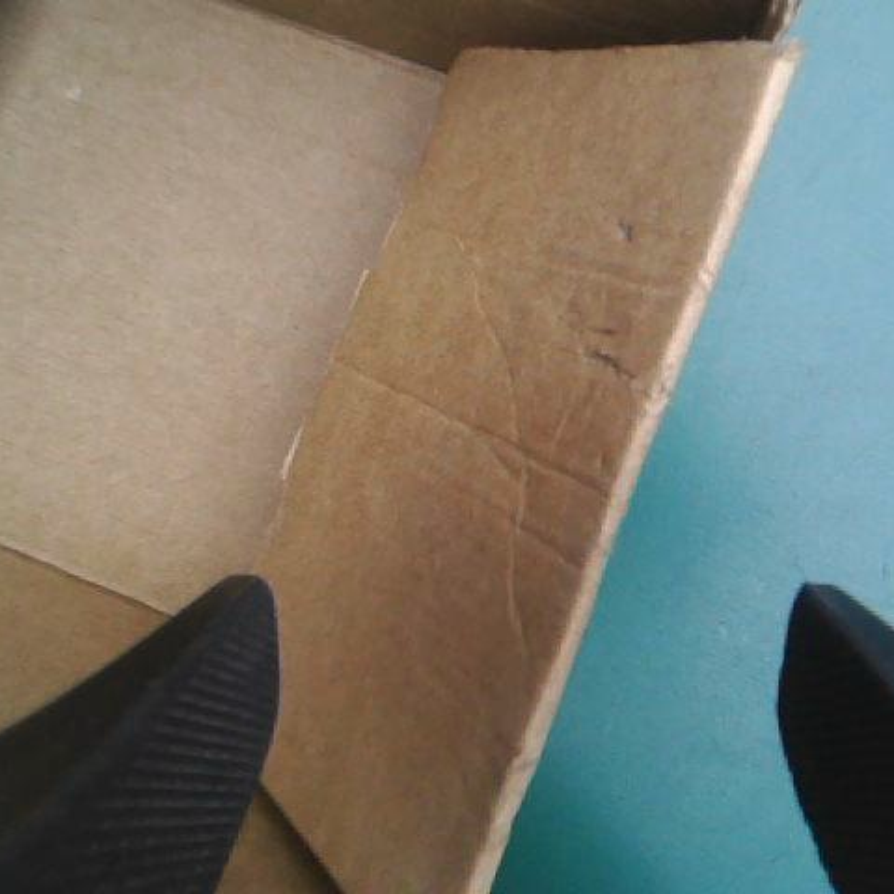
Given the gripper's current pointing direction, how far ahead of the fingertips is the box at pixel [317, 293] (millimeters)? The box at pixel [317, 293] is 146 millimeters ahead.
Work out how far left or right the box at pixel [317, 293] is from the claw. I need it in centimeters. Maybe 5.8 centimeters left.
